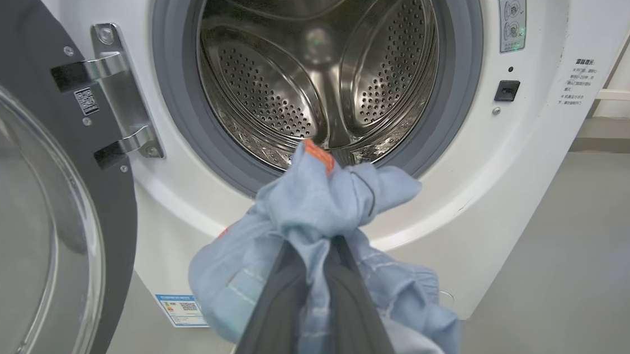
is point (287,131) more distant from the lens than point (496,25)
Yes.

Tell me how far it is between point (216,29) and point (287,131). I need it in inches.
9.6 in.

Is point (105,109) nearer to the point the photo was taken from than point (517,333)?
Yes.

Please give distance of point (620,324) from point (228,49). I need it in inches.
37.7 in.

camera to point (620,324) distance pls
I need it in inches.
19.4 in.

Judge whether point (216,29) lies more than 10 in away from the camera.
Yes.

Range to point (228,49)? I need it in inches.
22.0 in.

Determine the distance from point (105,109) to point (517,333). I need it in inches.
28.3 in.

